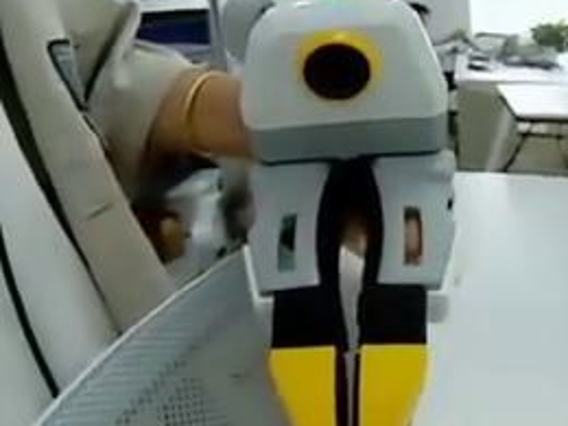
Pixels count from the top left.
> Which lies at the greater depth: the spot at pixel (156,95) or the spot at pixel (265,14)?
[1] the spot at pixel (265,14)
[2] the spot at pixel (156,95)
2
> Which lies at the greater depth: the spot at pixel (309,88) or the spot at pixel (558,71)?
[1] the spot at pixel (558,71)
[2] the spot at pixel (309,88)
1
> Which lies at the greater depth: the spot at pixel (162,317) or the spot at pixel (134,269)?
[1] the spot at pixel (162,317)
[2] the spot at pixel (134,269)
2
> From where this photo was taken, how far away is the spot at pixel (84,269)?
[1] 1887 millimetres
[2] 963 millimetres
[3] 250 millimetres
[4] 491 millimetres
3
